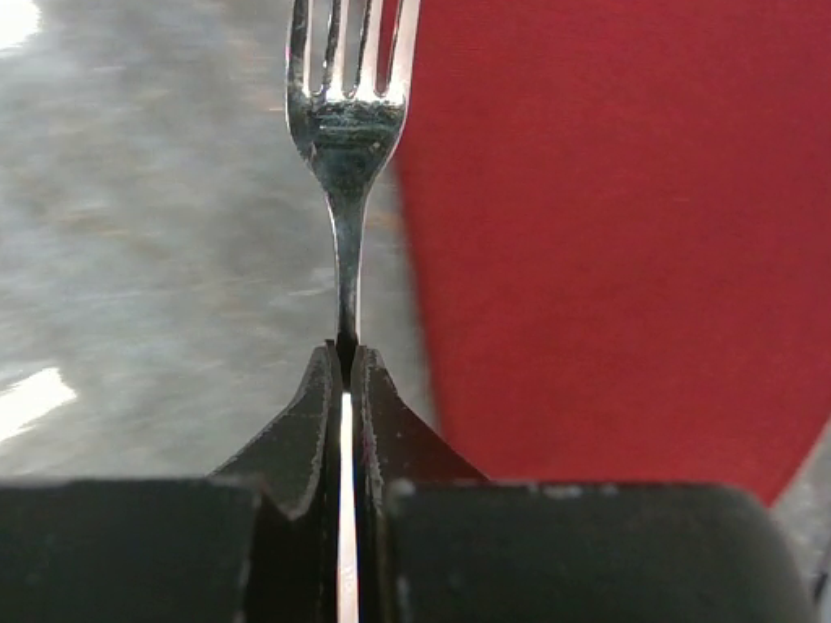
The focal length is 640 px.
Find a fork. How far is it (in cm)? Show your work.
Location: (344, 124)
Opposite edges: (287, 119), (400, 133)
Apparent size = √((400 - 287)² + (133 - 119)²) = 114 px
Real size ≈ 2.4 cm
Distance = focal length × real size / apparent size = 640 × 2.4 / 114 = 13.5 cm
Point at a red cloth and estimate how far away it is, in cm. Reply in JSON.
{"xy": [640, 153], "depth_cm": 25.0}
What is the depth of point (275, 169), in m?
0.208
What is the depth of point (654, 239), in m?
0.261
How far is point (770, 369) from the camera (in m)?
0.301
